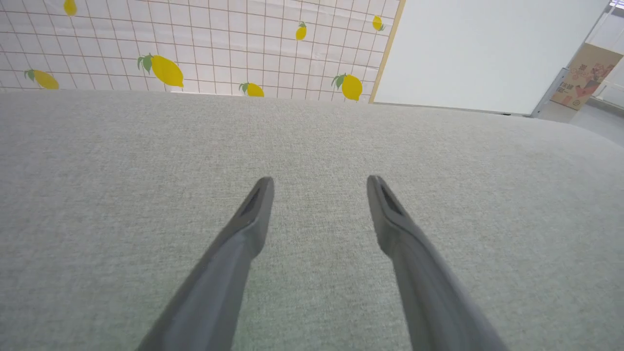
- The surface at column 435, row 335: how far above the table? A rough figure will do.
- around 61mm
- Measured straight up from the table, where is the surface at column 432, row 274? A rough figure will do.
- around 63mm
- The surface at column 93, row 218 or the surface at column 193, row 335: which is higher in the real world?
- the surface at column 193, row 335
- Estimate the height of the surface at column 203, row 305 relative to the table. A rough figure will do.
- around 53mm
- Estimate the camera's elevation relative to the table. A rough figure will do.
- around 117mm
